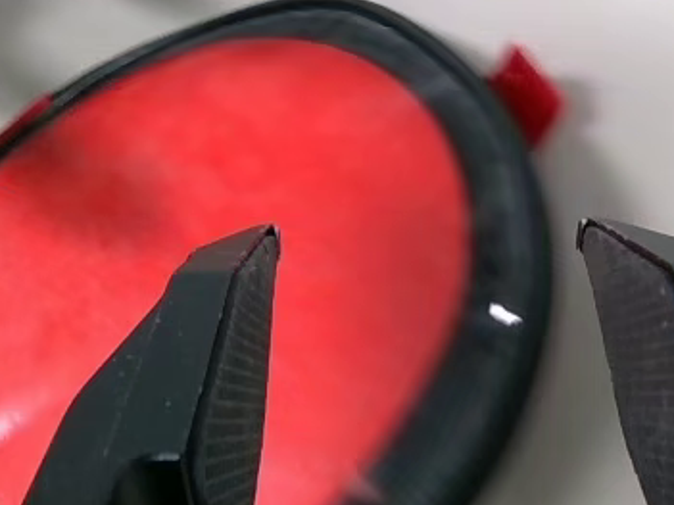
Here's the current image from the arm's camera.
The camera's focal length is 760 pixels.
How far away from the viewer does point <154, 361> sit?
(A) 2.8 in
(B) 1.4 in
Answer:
(A)
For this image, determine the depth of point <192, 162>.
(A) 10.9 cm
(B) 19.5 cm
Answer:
(B)
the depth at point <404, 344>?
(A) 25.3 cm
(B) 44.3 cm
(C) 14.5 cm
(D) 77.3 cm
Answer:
(C)
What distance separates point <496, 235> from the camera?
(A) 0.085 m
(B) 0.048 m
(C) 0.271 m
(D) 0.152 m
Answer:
(D)
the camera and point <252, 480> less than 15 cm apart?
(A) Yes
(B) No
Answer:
(A)
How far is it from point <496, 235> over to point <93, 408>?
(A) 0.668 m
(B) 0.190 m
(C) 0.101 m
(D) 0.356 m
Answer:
(C)
